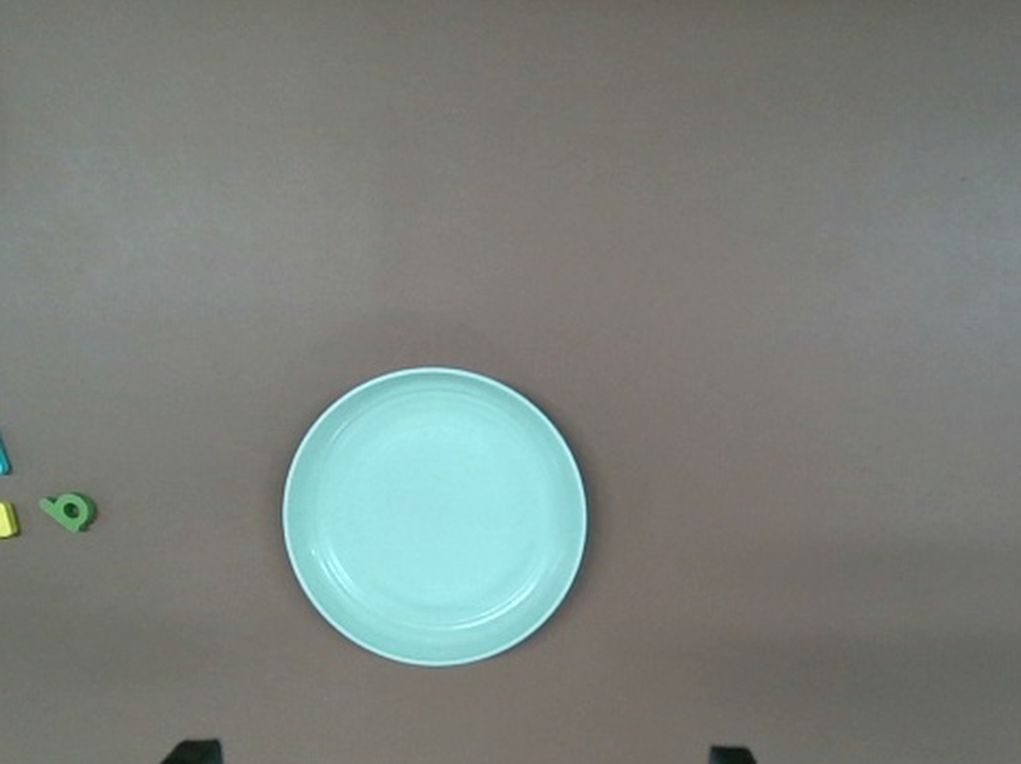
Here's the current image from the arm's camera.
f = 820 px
the blue plate @ (434, 514) measured width: 0.198 metres.
depth of the blue plate @ (434, 514): 0.557 metres.
